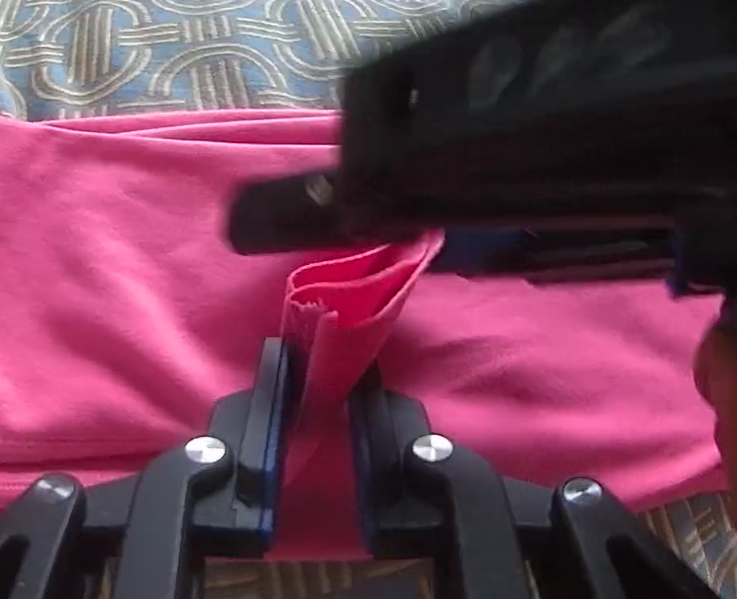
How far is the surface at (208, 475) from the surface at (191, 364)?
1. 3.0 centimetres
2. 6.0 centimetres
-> 2. 6.0 centimetres
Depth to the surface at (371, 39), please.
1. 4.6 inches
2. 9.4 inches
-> 2. 9.4 inches
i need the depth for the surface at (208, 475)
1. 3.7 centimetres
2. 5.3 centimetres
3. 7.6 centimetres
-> 3. 7.6 centimetres
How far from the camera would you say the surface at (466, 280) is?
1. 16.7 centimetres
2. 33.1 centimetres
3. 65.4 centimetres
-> 1. 16.7 centimetres
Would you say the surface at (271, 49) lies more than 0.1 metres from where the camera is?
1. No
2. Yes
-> 2. Yes
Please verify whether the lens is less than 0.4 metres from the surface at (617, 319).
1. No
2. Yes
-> 2. Yes
